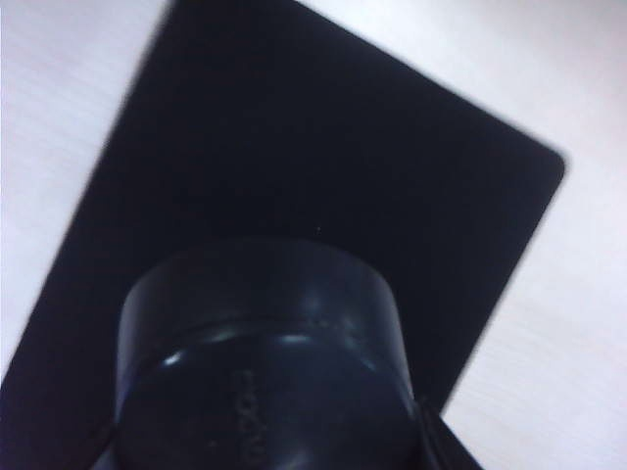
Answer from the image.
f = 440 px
how much deeper in the frame is point (104, 366) than point (226, 338)
Answer in mm. Number only.
105
Determine whether the black mouse seen at (260, 362) is positioned farther from the camera than point (20, 369).
no
how far away is point (449, 261) from the camera in this shot
Answer in mm. Number only.
199
Tell me if point (390, 128) is beyond 100 millimeters from the camera.
yes
Tell me how far into the scene point (486, 156) sits, measured from the camera. Answer in mm. Number only.
194
Tell me the distance from the camera to point (315, 31). Answer in mm. Number only.
174
How far is the black mouse seen at (260, 362) to point (390, 128) (mm)? Number only.
133
